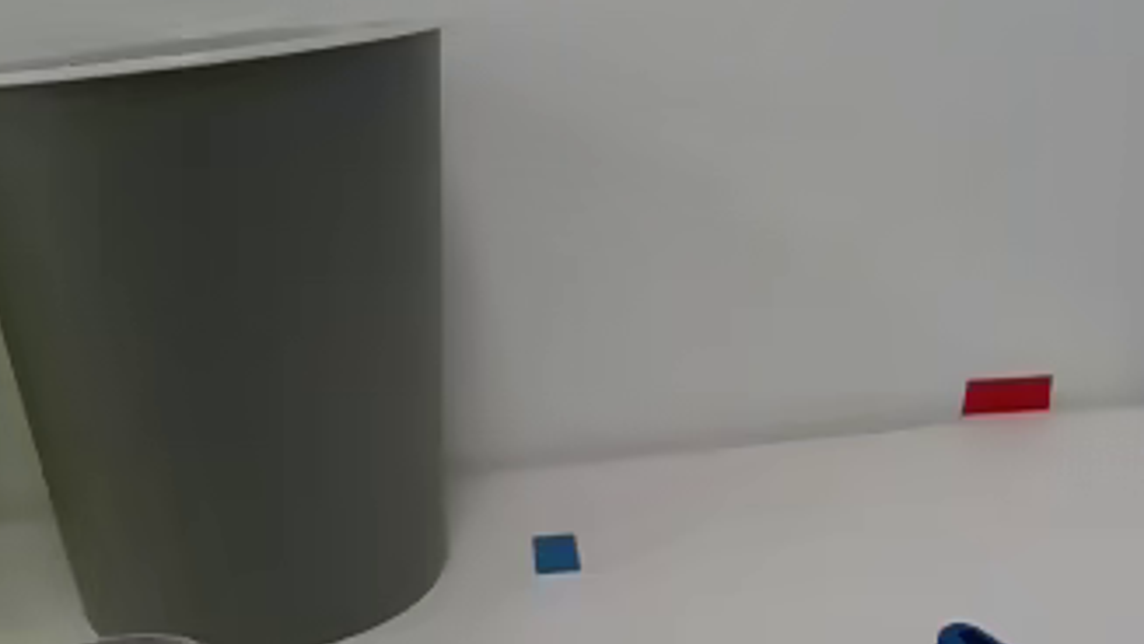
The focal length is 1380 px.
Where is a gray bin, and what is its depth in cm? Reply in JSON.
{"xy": [225, 330], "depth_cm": 48.5}
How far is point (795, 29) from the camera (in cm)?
64.7
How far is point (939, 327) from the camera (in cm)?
68.8
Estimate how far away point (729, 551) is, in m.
0.576
